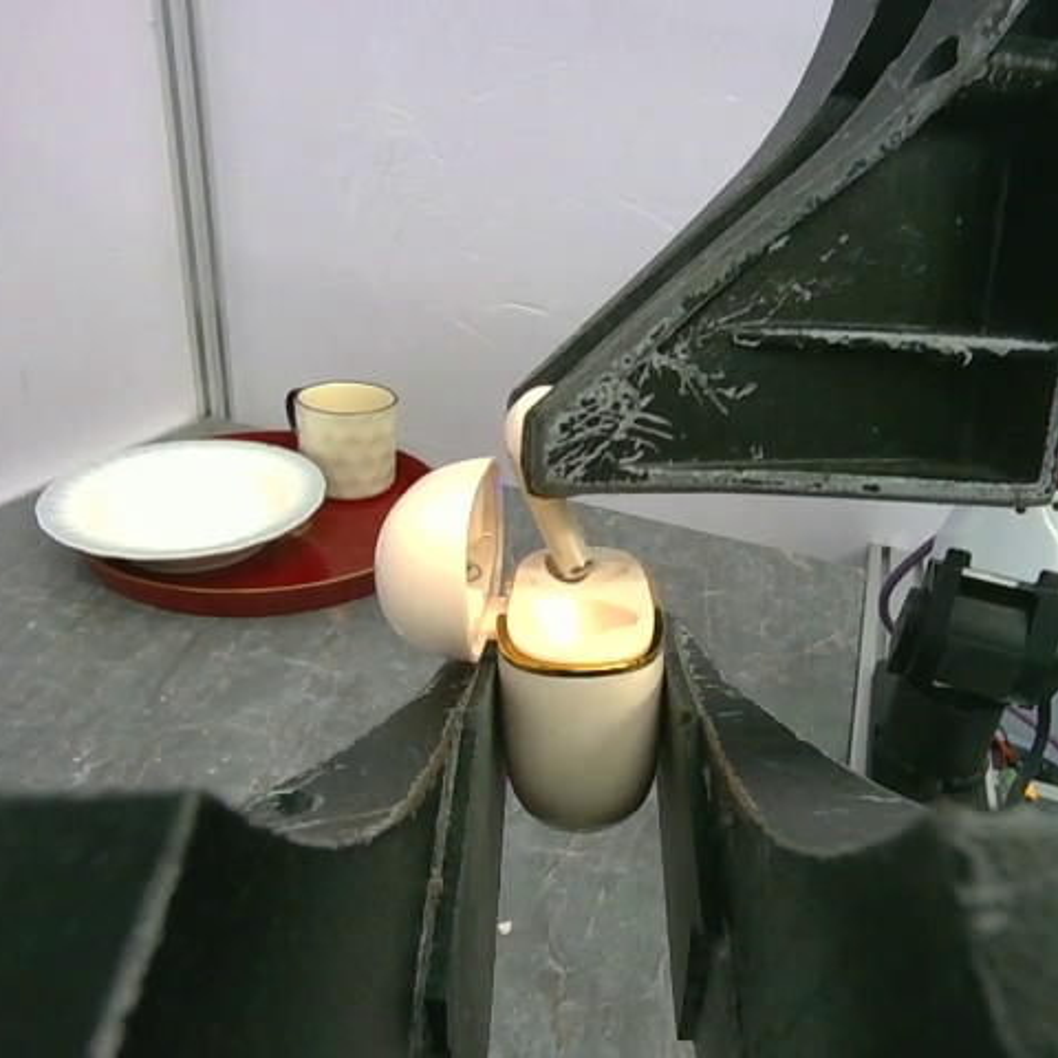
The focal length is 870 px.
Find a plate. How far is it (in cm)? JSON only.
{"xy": [179, 505], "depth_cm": 70.7}
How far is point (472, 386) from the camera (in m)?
0.866
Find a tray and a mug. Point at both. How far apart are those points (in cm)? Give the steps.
Tray: at (316, 567), depth ≈ 67.2 cm
Mug: at (342, 419), depth ≈ 73.5 cm
Difference in the image plane ≈ 12.3 cm
Depth difference = 73.5 - 67.2 = 6.3 cm
Distance = √(difference in the image plane² + depth difference²) = √(12.3² + 6.3²) = 13.8 cm
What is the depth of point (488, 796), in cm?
10.1
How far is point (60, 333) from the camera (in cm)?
77.7
